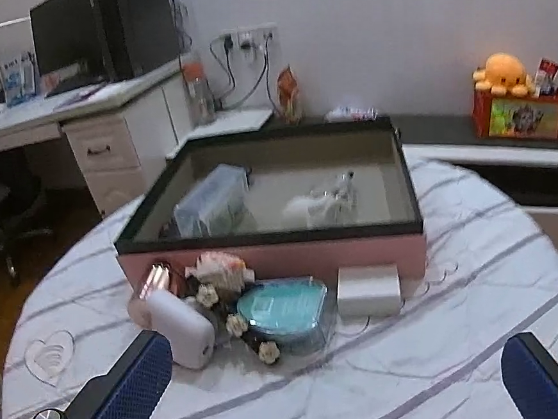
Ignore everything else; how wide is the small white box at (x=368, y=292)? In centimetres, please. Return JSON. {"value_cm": 4.9}
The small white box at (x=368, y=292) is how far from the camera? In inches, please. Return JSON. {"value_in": 11.9}
